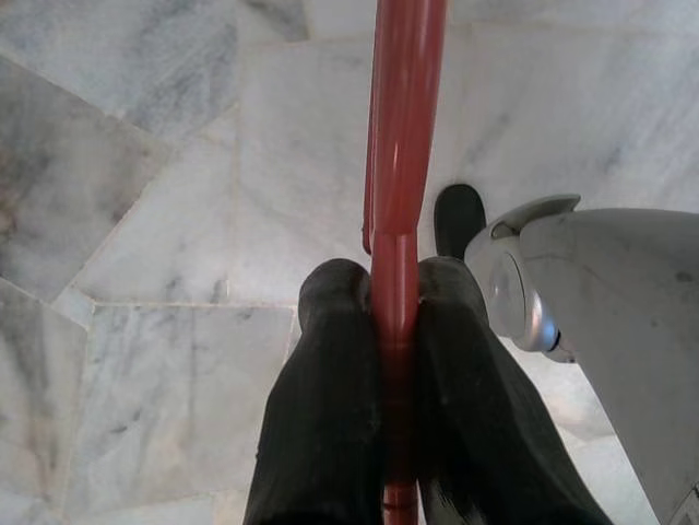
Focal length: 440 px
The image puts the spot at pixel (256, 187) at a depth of 646 mm.
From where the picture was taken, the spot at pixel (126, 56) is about 628 mm away.
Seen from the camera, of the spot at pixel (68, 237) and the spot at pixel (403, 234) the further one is the spot at pixel (68, 237).
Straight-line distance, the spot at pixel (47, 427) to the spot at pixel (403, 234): 902 mm.
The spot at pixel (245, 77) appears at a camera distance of 621 mm.
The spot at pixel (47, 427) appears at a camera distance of 746 mm.
